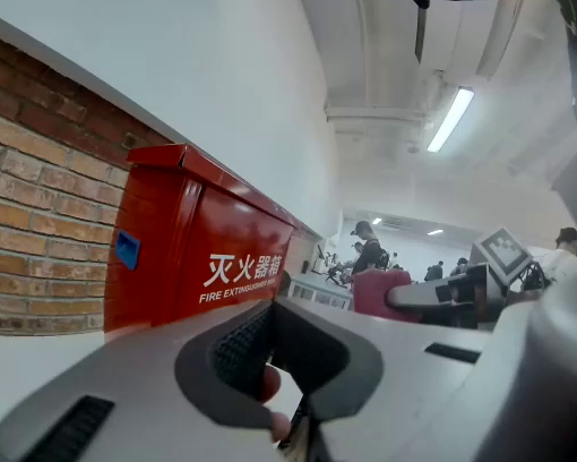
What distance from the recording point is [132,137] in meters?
0.34

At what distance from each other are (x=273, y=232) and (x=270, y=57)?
0.94m

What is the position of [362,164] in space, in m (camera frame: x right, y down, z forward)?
(1.428, -1.228, 2.999)

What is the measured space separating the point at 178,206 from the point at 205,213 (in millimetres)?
34

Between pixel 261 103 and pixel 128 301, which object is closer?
pixel 128 301

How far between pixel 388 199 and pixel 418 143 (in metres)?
1.20

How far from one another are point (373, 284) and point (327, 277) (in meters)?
2.71

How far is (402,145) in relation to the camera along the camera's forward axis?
2276mm

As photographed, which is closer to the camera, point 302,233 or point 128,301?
point 128,301

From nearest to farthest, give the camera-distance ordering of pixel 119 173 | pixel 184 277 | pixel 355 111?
1. pixel 184 277
2. pixel 119 173
3. pixel 355 111

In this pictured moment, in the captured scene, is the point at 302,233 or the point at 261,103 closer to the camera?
the point at 261,103

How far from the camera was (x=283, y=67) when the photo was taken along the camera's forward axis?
2.445 feet

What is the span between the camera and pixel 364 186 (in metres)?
3.13

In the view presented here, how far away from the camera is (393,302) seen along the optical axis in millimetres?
185

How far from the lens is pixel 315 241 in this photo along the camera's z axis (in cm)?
338.0

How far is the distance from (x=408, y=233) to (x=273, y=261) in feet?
15.14

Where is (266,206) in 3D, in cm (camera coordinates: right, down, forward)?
(-3.5, -3.9, 27.2)

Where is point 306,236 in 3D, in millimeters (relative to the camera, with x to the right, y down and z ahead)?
(264, 78, 2580)

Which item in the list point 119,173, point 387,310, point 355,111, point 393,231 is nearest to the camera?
point 387,310

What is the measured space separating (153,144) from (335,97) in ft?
7.67

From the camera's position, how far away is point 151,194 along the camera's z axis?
0.520 feet

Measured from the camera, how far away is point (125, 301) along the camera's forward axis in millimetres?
156

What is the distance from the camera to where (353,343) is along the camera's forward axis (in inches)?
2.45
